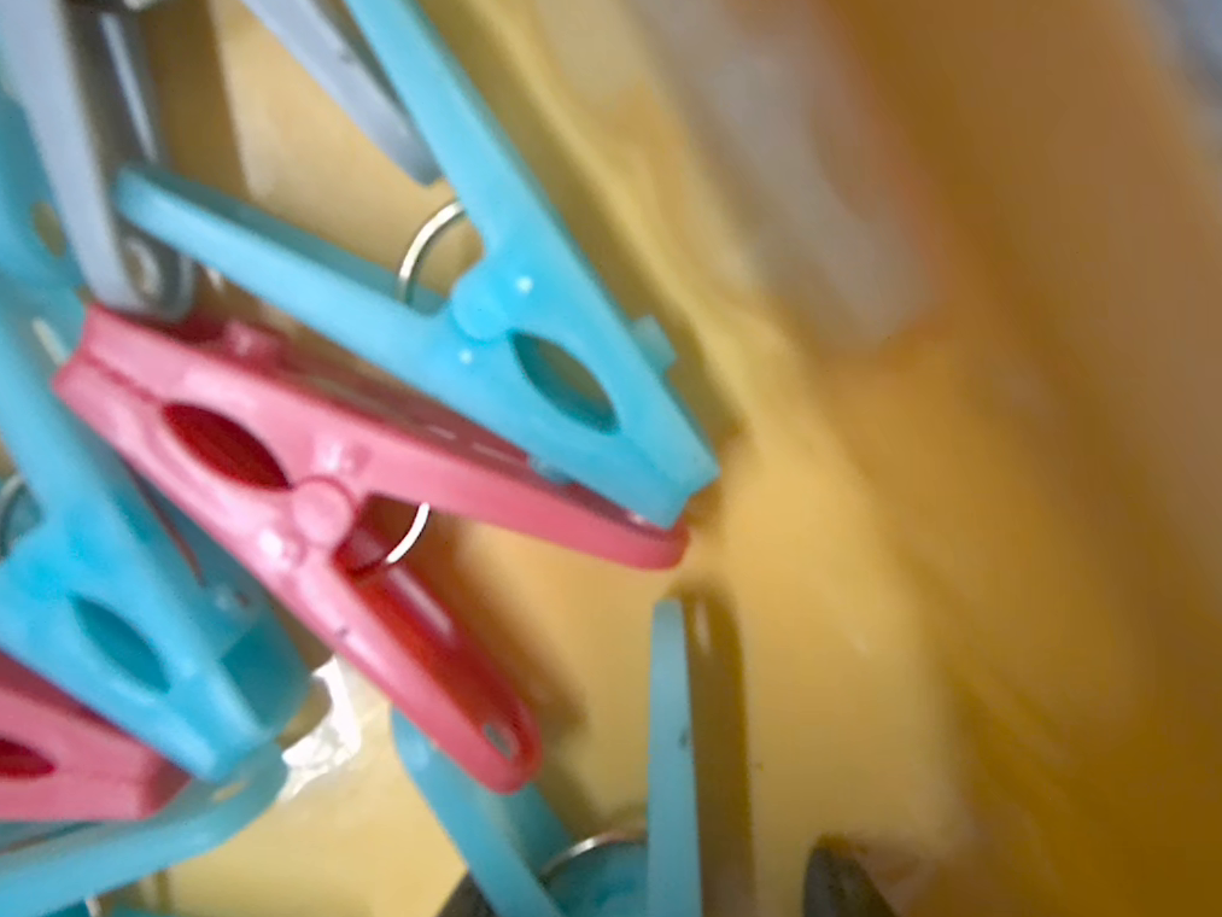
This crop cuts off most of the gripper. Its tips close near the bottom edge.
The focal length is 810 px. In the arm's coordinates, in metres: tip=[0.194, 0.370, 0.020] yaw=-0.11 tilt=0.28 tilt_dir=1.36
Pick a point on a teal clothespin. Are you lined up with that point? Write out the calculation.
Teal clothespin: at (591, 900)
Going straight down, the gripper lands at: (672, 904)
Gap right in the image ≈ -0.010 m
Gap up in the image ≈ 0.006 m
Image right, in the arm's axes = (cos(yaw), sin(yaw)) = (cos(-0.11), sin(-0.11)) = (0.994, -0.110)
Image up, in the arm's axes = (-sin(yaw), cos(yaw)) = (0.110, 0.994)
Move = gap right × image right + gap up × image up = -0.010 × (0.994, -0.110) + 0.006 × (0.110, 0.994) = (-0.009, 0.007) m
Goal = tip + move = (0.194, 0.370) + (-0.009, 0.007) = (0.185, 0.377) m
Distance to move = √((-0.009)² + 0.007²) = 0.011 m
Lined up (within 0.02 m)? 0.011 < 0.02, so yes
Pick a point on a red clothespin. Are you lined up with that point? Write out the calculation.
Red clothespin: at (269, 437)
Going straight down, the gripper lands at: (672, 904)
Gap right in the image ≈ -0.037 m
Gap up in the image ≈ 0.054 m
Image right, in the arm's axes = (cos(yaw), sin(yaw)) = (cos(-0.11), sin(-0.11)) = (0.994, -0.110)
Image up, in the arm's axes = (-sin(yaw), cos(yaw)) = (0.110, 0.994)
Move = gap right × image right + gap up × image up = -0.037 × (0.994, -0.110) + 0.054 × (0.110, 0.994) = (-0.031, 0.058) m
Goal = tip + move = (0.194, 0.370) + (-0.031, 0.058) = (0.163, 0.428) m
Distance to move = √((-0.031)² + 0.058²) = 0.066 m
Lined up (within 0.02 m)? 0.066 ≥ 0.02, so no
